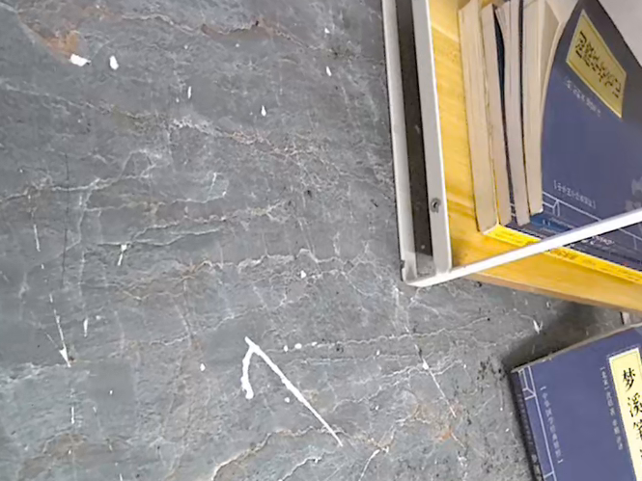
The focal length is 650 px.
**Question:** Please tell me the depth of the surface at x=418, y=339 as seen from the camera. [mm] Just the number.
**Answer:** 369

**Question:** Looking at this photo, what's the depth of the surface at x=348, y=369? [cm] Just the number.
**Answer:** 33.1

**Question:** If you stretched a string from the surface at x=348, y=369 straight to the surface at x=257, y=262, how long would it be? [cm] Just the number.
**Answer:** 7.0

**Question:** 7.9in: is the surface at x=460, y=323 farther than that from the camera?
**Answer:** Yes

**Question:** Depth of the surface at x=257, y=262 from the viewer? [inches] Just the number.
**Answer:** 12.4

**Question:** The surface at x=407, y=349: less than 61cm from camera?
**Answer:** Yes

